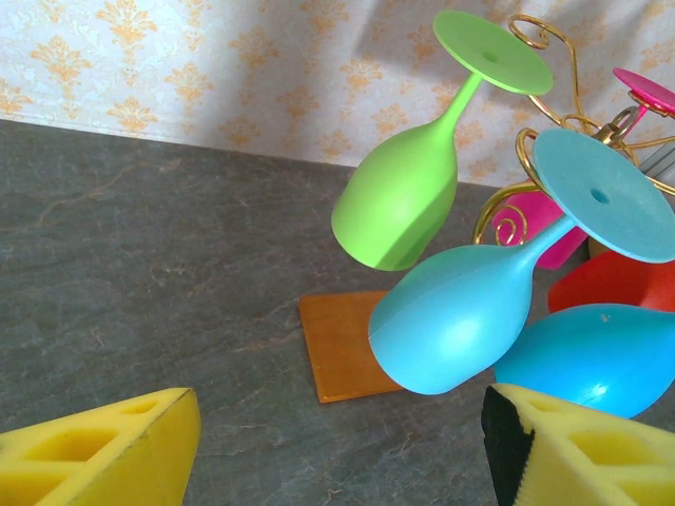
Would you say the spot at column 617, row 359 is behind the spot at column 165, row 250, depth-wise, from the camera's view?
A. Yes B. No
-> B
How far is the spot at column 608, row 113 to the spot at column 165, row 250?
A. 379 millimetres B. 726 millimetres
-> B
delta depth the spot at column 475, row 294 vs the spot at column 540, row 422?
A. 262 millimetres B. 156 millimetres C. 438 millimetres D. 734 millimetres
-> B
